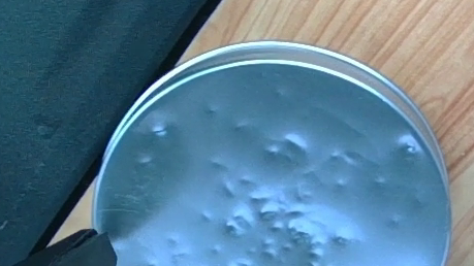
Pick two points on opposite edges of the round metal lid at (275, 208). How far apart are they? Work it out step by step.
Real span ≈ 7.8 cm
Opposite edges: (93, 208), (449, 208)
Apparent span = 449 − 93 = 356 px
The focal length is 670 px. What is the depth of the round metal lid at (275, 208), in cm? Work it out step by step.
Distance = focal length × real span / apparent span = 670 × 7.8 / 356 = 14.7 cm
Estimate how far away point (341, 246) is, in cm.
14.8
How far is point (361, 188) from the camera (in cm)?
14.2
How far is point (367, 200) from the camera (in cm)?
14.3
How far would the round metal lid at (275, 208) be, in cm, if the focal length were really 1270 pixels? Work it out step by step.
Distance = focal length × real span / apparent span = 1270 × 7.8 / 356 = 27.8 cm
